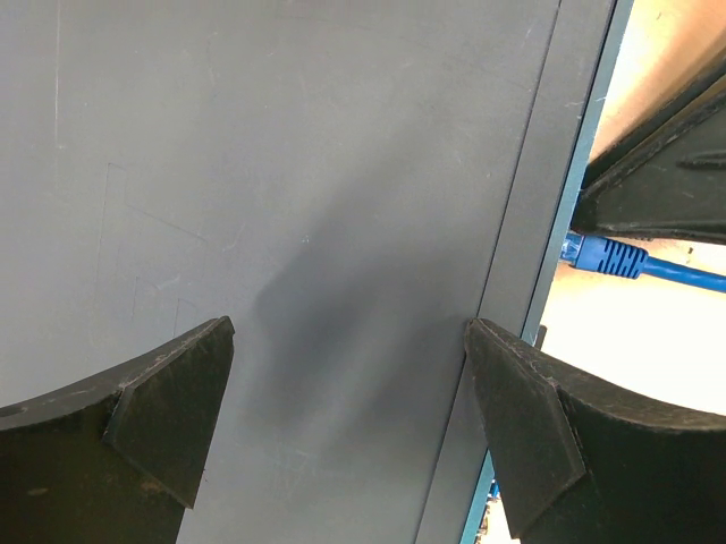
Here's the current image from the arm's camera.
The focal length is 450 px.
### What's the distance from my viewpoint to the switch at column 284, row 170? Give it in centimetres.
15.3 cm, roughly.

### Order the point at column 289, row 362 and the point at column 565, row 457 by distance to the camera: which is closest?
The point at column 565, row 457, it seems.

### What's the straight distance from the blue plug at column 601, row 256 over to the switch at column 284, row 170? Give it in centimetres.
Looks like 11.3 cm.

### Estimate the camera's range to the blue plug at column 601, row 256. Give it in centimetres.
That's 15.2 cm.

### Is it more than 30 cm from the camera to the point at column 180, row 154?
No.

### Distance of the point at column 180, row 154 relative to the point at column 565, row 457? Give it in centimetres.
~15.1 cm

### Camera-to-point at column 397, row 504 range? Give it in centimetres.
Somewhere near 16.5 cm.

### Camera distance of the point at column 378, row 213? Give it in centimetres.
14.9 cm, roughly.

